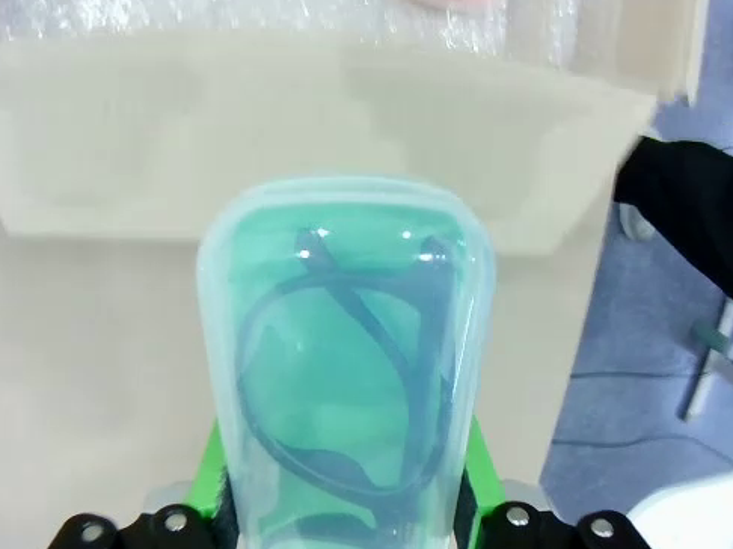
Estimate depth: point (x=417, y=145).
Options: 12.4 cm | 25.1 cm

25.1 cm

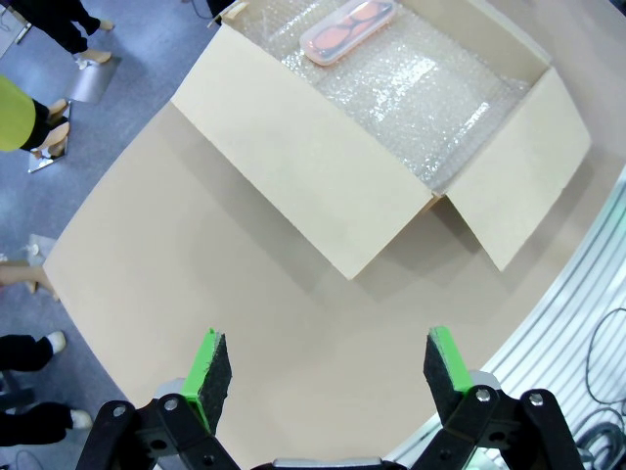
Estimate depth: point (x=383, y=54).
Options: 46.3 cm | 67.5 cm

46.3 cm

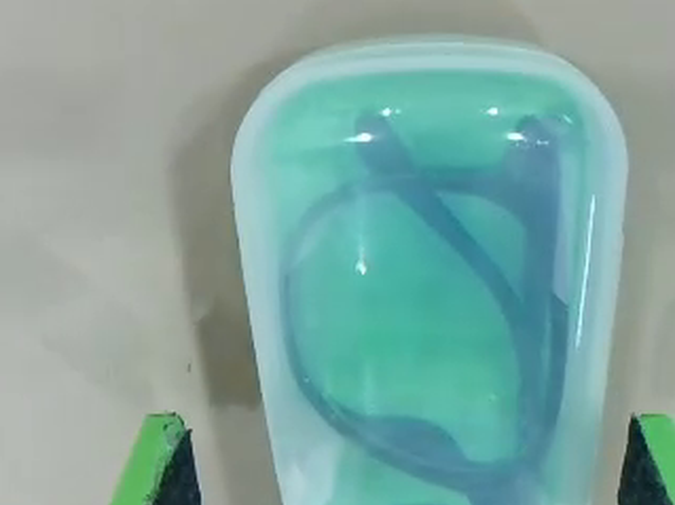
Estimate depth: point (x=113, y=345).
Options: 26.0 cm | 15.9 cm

15.9 cm

